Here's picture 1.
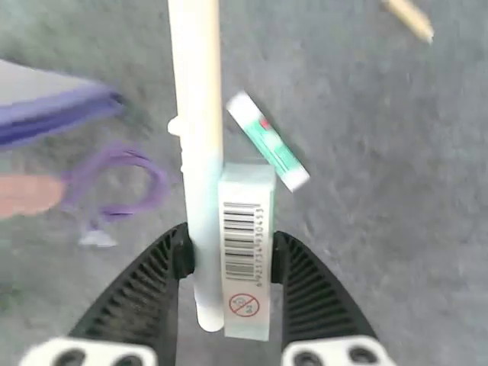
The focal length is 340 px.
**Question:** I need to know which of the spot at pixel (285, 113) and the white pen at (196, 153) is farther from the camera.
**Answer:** The spot at pixel (285, 113)

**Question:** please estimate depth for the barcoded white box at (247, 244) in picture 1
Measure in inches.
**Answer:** About 4.6 inches

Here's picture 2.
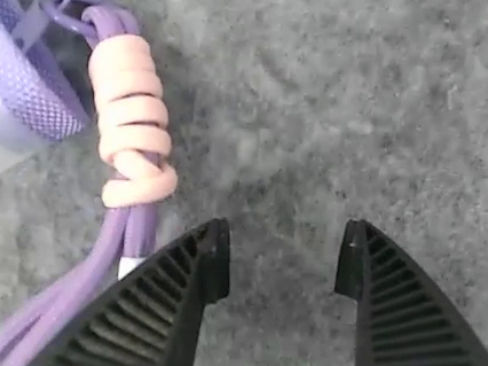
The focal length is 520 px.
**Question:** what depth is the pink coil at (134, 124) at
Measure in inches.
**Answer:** About 4.7 inches

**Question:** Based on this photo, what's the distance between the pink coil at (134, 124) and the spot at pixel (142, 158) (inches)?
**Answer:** About 0.3 inches

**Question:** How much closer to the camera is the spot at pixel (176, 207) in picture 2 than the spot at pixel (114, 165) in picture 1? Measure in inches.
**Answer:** 5.4 inches

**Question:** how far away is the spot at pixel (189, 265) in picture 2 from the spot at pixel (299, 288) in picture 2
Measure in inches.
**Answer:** About 1.4 inches

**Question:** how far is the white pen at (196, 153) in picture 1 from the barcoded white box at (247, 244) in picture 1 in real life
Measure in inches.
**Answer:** About 1.4 inches

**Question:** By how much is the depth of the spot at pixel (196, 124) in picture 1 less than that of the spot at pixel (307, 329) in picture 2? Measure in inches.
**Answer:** 1.2 inches

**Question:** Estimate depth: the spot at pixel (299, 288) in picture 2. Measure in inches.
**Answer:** About 5.3 inches

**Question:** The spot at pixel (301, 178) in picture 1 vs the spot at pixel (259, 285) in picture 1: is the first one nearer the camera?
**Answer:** No

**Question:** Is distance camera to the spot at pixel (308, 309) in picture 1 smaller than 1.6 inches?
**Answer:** No

